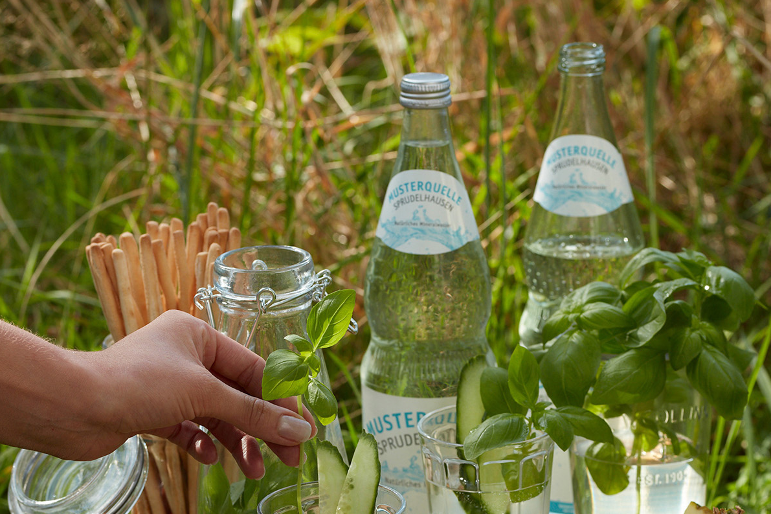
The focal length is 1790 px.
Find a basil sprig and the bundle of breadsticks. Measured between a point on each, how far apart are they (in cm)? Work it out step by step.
Basil sprig: at (622, 361), depth ≈ 92.7 cm
Bundle of breadsticks: at (173, 469), depth ≈ 100.5 cm
Gap across the image ≈ 25.0 cm
Depth gap = 100.5 - 92.7 = 7.8 cm
Total distance = √(gap across the image² + depth gap²) = √(25.0² + 7.8²) = 26.2 cm
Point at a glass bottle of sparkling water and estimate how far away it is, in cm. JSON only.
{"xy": [421, 303], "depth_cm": 104.6}
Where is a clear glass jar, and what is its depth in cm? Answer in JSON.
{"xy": [224, 489], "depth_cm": 93.4}
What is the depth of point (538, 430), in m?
0.91
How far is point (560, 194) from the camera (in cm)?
108.5
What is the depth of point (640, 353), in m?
0.93
